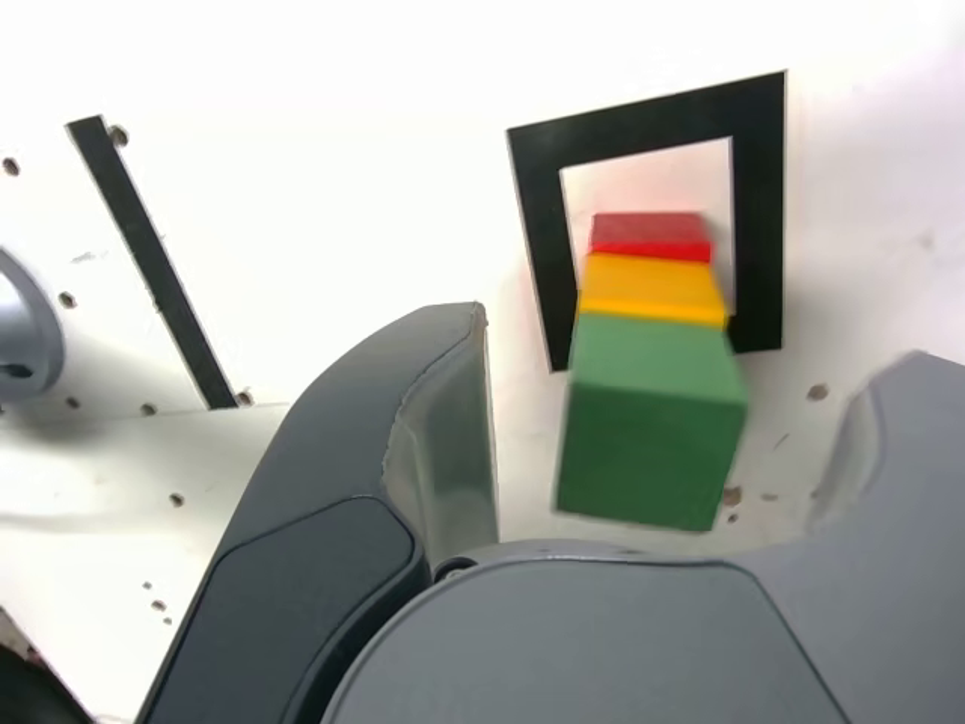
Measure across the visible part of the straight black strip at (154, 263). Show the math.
Actual span ≈ 14.9 cm
Endpoints: (82, 119), (226, 408)
Span in the image = √((226 - 82)² + (408 - 119)²) = 323 px
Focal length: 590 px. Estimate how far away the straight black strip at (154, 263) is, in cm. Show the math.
Distance from the camera = focal length · actual span / span in the image = 590 · 14.9 / 323 = 27.2 cm
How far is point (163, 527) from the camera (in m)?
0.378
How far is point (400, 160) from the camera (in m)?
0.236
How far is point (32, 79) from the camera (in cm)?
25.0
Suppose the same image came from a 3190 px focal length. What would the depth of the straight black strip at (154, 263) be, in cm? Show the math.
Distance from the camera = focal length · actual span / span in the image = 3190 · 14.9 / 323 = 147.2 cm
